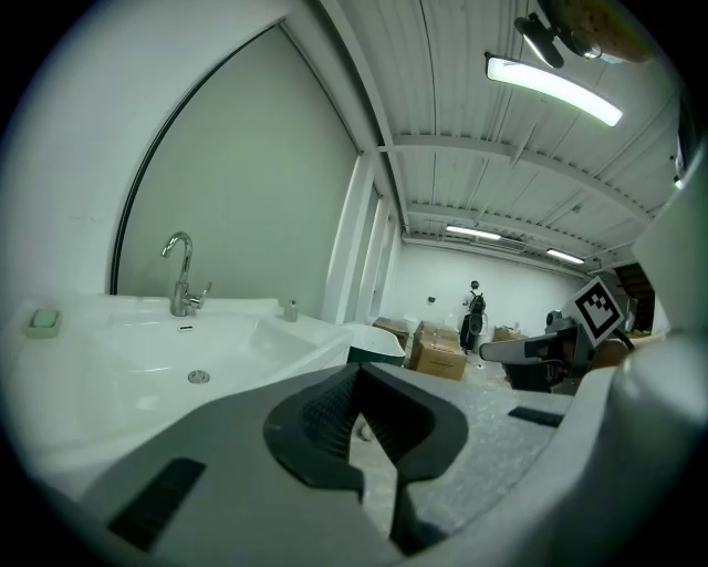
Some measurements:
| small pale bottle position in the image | [289, 309] |
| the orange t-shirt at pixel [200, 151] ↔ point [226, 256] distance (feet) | Can't see any orange t-shirt |
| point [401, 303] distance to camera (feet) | 15.5 |
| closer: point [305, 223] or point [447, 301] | point [305, 223] |
